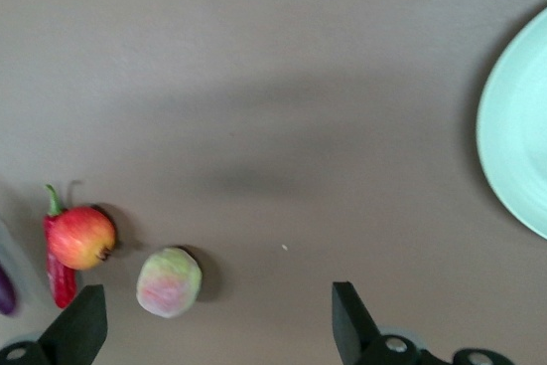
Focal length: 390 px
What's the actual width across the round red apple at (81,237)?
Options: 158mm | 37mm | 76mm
76mm
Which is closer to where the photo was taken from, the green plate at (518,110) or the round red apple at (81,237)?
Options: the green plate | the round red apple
the green plate
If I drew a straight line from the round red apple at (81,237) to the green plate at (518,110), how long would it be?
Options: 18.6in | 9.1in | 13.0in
18.6in
